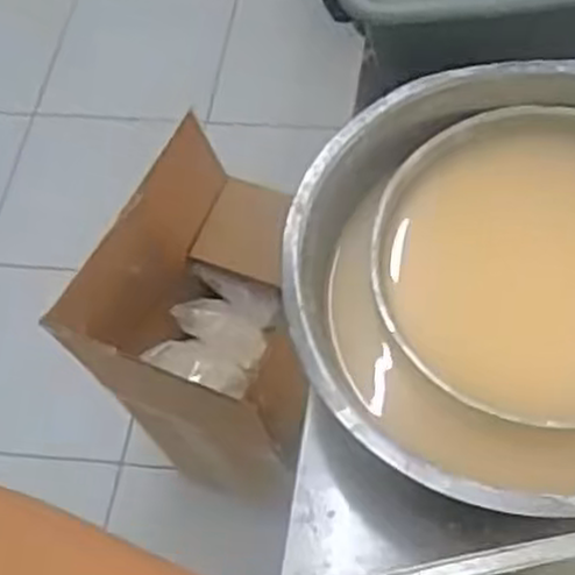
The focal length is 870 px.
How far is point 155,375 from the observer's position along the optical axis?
3.622ft

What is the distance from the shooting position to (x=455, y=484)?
532 mm

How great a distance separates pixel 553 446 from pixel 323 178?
27.5 centimetres

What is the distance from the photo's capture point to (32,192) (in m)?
2.282

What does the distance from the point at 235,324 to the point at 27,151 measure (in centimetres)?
104.7

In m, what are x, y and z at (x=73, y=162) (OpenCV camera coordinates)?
(-0.499, -0.291, 2.180)

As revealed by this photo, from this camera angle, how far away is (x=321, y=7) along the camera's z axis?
2177 millimetres

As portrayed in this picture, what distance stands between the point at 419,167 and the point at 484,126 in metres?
0.063

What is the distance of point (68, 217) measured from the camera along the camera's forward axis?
227.5 cm

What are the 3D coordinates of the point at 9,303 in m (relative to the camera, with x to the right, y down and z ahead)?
(-0.578, 0.038, 1.925)

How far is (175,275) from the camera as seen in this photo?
1.327m

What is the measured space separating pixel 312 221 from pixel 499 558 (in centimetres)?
29.0

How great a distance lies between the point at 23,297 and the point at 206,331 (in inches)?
27.07

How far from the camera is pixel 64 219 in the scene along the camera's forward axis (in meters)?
2.283

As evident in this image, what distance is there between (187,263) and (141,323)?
113mm

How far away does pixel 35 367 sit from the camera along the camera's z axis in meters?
1.954

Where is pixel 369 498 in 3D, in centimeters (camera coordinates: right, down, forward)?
(6.7, 17.5, 70.7)

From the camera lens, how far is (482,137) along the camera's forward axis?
28.54 inches
